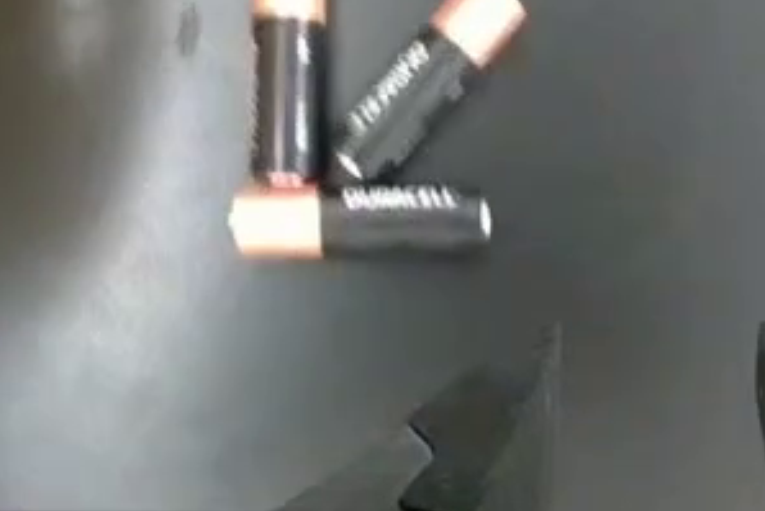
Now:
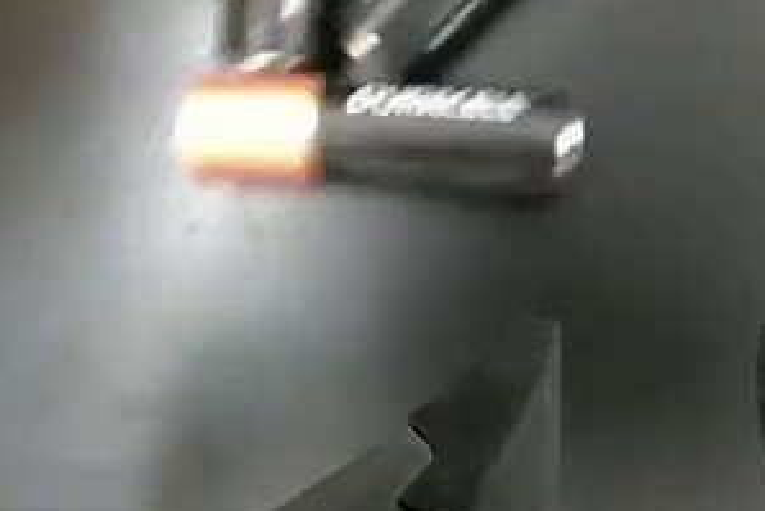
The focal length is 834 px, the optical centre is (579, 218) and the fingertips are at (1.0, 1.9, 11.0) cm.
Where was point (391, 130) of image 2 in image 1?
[370, 216]
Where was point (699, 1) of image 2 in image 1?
[564, 122]
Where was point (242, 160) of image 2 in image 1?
[273, 239]
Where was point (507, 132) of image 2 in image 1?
[445, 212]
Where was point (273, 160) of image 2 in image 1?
[293, 239]
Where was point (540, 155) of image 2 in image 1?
[469, 225]
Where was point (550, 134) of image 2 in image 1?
[473, 216]
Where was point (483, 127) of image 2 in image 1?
[429, 210]
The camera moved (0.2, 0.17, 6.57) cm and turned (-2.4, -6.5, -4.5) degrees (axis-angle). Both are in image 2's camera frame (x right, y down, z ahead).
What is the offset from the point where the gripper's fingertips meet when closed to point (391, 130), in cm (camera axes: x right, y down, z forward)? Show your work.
In image 1: (370, 216)
Lens distortion: small
With the camera's turn undone = (370, 216) rotated by (2.4, 6.5, 4.5) degrees = (470, 169)
Parallax in x = 470 - 391 = 79 px
Pixels from centre = 470 - 579 = -109 px
Depth = (focal length * move right - pixels from centre * move ahead) / parallax = (834 * 0.2 - (-109) * 6.57) / 79 = (166.8 - (-716.13)) / 79 = 882.93 / 79 = 11.2 cm
Right of the camera = (x - centre x) * depth / focal length = (391 - 579) * 11.2 / 834 = -2.5 cm
Down from the camera = (y - centre y) * depth / focal length = (130 - 218) * 11.2 / 834 = -1.2 cm
From the fingertips = (right, down, depth) - fingertips = (-2.5, -1.2, 11.2) - (1.0, 1.9, 11.0) = (-3.5, -3.1, 0.2) cm
Between the fingers? no
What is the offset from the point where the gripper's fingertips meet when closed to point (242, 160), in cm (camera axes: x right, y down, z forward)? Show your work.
In image 1: (273, 239)
Lens distortion: small
With the camera's turn undone = (273, 239) rotated by (2.4, 6.5, 4.5) degrees = (377, 184)
Parallax in x = 377 - 242 = 135 px
Pixels from centre = 377 - 579 = -202 px
Depth = (focal length * move right - pixels from centre * move ahead) / parallax = (834 * 0.2 - (-202) * 6.57) / 135 = (166.8 - (-1327.14)) / 135 = 1493.94 / 135 = 11.1 cm
Right of the camera = (x - centre x) * depth / focal length = (242 - 579) * 11.1 / 834 = -4.5 cm
Down from the camera = (y - centre y) * depth / focal length = (160 - 218) * 11.1 / 834 = -0.8 cm
From the fingertips = (right, down, depth) - fingertips = (-4.5, -0.8, 11.1) - (1.0, 1.9, 11.0) = (-5.5, -2.7, 0.1) cm
Between the fingers? no
